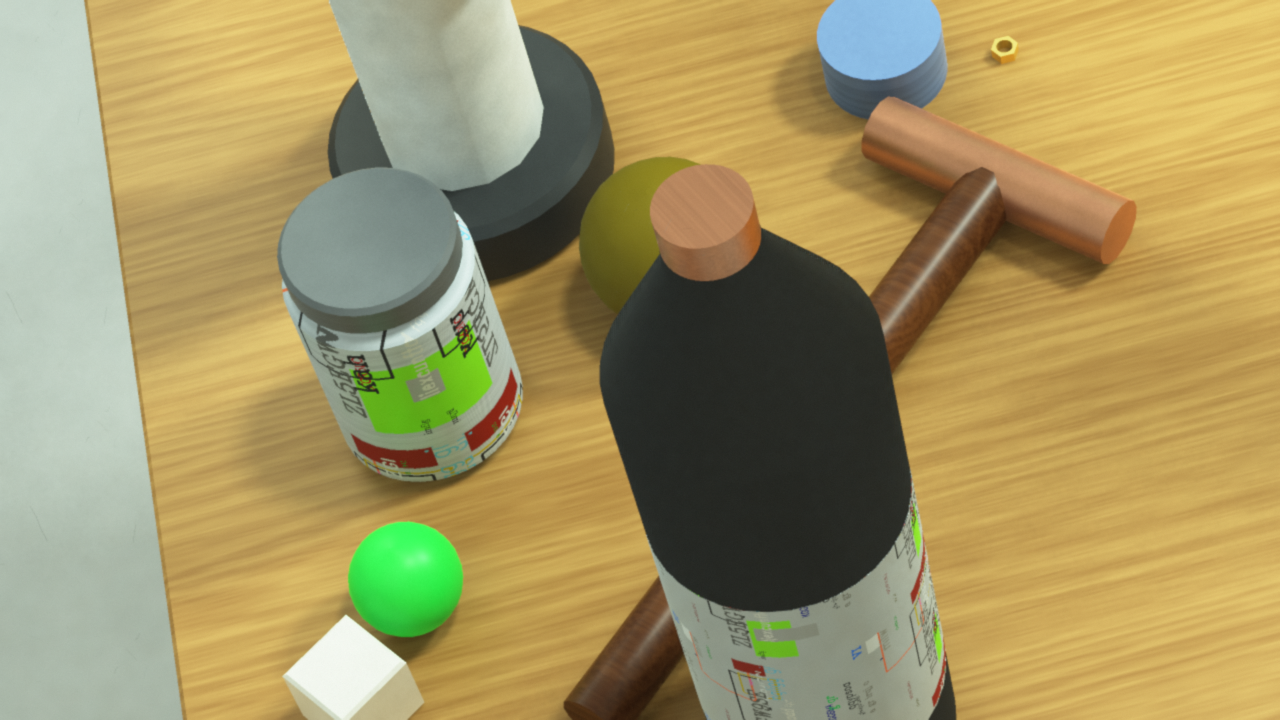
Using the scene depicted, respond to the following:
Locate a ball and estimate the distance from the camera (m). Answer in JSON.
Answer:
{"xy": [405, 579], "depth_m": 1.235}

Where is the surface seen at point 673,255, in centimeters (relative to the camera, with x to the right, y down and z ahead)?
(1.0, -3.0, 96.4)

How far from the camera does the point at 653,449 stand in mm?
1010

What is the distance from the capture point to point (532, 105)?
52.60 inches

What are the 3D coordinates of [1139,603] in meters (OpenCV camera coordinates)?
(0.181, 0.088, 1.222)

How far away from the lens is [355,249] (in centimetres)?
122.8

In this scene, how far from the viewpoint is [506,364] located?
4.225 ft

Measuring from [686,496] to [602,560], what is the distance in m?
0.26

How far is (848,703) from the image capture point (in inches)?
44.11

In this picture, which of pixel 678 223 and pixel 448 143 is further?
pixel 448 143

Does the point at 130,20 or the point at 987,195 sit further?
the point at 130,20

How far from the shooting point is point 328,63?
1435 millimetres

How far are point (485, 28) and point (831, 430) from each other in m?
0.33

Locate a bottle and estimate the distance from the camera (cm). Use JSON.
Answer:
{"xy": [772, 470], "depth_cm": 100.2}

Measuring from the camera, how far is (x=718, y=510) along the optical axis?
1.02 meters

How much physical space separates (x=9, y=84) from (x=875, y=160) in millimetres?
1458

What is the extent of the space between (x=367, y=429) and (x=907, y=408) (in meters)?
0.20

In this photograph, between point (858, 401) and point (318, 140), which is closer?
point (858, 401)

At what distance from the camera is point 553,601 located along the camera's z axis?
49.81 inches
